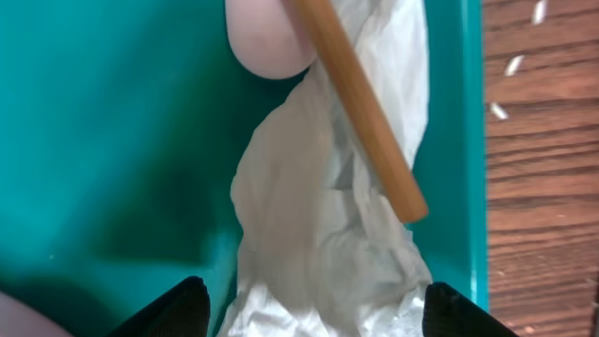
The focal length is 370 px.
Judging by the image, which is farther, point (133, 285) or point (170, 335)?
point (133, 285)

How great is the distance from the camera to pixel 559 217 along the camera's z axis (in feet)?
0.376

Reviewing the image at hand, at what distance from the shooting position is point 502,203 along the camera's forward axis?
0.112 metres

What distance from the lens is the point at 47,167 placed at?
9.8 centimetres

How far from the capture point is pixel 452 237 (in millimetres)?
102

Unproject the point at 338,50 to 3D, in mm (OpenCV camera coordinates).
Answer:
(8, -25, 78)

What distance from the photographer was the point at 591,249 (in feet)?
0.390

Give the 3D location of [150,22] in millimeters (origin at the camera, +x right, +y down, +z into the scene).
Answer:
(-35, -34, 89)

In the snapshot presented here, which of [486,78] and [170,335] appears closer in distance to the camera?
[170,335]

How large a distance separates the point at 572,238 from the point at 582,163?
1.02 inches

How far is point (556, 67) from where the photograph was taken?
3.95 inches

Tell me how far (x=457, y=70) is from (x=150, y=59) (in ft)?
0.242

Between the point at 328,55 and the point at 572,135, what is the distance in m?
0.082

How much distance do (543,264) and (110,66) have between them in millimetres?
142

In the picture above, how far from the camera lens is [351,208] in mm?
89

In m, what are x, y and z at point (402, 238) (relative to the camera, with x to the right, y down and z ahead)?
(0.025, 0.017, 0.087)

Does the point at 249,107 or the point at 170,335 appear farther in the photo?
the point at 249,107

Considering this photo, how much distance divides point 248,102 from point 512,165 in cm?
8.0

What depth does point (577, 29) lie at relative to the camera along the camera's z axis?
97mm

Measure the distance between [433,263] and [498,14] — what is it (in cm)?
7.1

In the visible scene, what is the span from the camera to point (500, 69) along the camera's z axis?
10.0 centimetres
